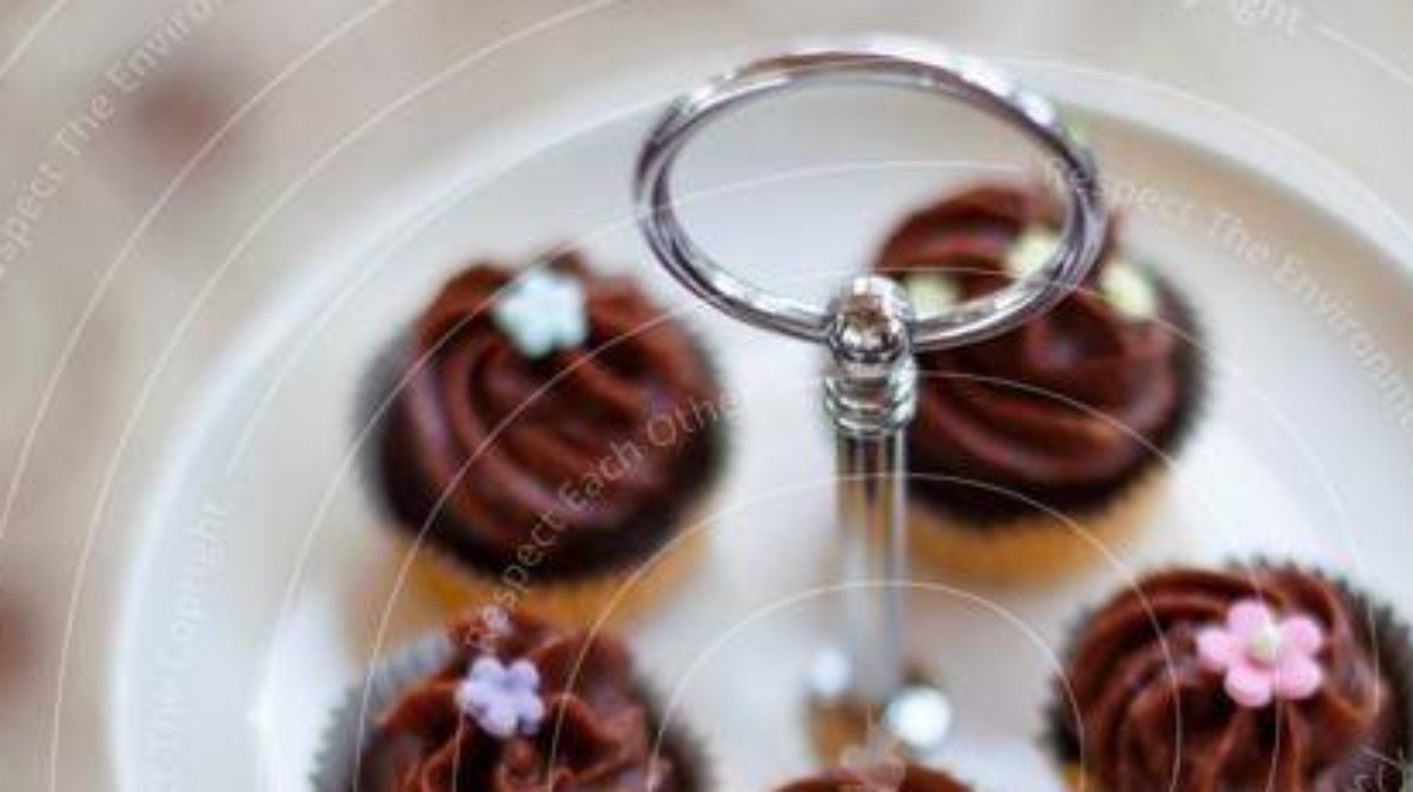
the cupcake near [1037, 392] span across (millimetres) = 38
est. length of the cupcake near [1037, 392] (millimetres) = 54
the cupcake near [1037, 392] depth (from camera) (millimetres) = 601
